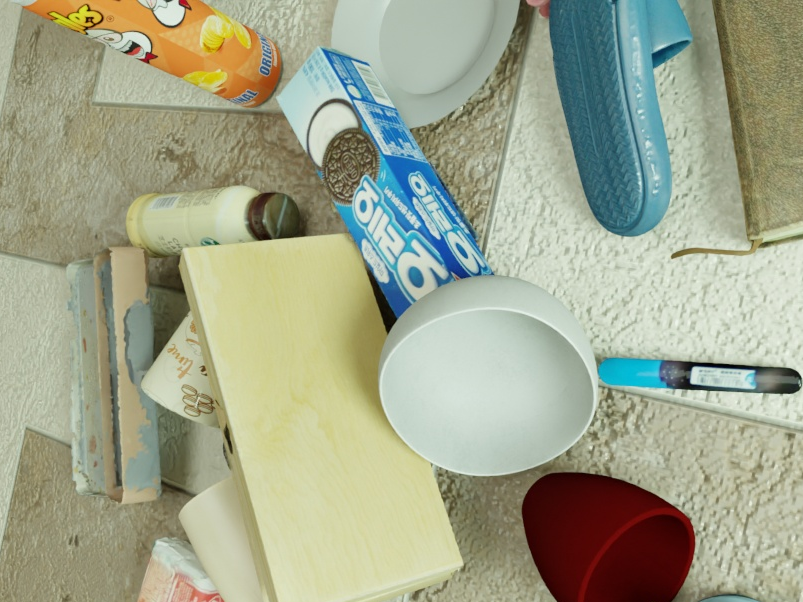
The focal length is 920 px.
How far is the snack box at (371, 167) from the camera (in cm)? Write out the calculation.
Endpoints: (316, 49), (443, 286)
Physical size ≈ 19.0 cm
Size in the image = √((443 − 316)² + (286 − 49)²) = 269 px
Distance = focal length × physical size ÷ size in the image = 920 × 19.0 ÷ 269 = 65.0 cm
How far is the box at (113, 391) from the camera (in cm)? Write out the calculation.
Endpoints: (108, 248), (122, 503)
Physical size ≈ 22.4 cm
Size in the image = √((122 − 108)² + (503 − 248)²) = 255 px
Distance = focal length × physical size ÷ size in the image = 920 × 22.4 ÷ 255 = 80.8 cm
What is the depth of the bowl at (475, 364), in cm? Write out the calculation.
Endpoints: (377, 379), (599, 379)
Physical size ≈ 13.9 cm
Size in the image = 599 − 377 = 222 px
Distance = focal length × physical size ÷ size in the image = 920 × 13.9 ÷ 222 = 57.6 cm
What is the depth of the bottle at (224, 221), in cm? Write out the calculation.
Endpoints: (125, 228), (299, 212)
Physical size ≈ 14.5 cm
Size in the image = √((299 − 125)² + (228 − 212)²) = 175 px
Distance = focal length × physical size ÷ size in the image = 920 × 14.5 ÷ 175 = 76.2 cm
